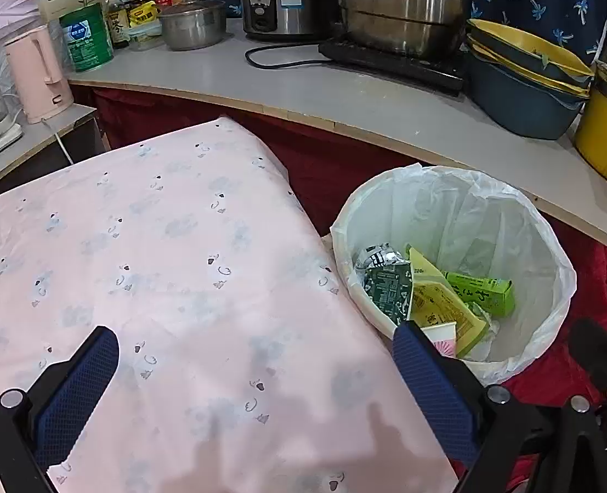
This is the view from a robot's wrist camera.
Is pixel x=222, y=455 or is the pink-clothed table at x=153, y=266 the farther one from the camera? Use a full sentence. Answer: Given pixel x=222, y=455 and the pink-clothed table at x=153, y=266, the farther one from the lens is the pink-clothed table at x=153, y=266.
Find which of pixel x=90, y=436 and pixel x=445, y=318 lies farther from the camera. Use a full sentence. Answer: Of the two, pixel x=90, y=436 and pixel x=445, y=318, the farther is pixel x=445, y=318.
Nearer to camera: pixel x=162, y=81, or pixel x=341, y=402? Use a full sentence. Answer: Of pixel x=162, y=81 and pixel x=341, y=402, nearest the camera position is pixel x=341, y=402.
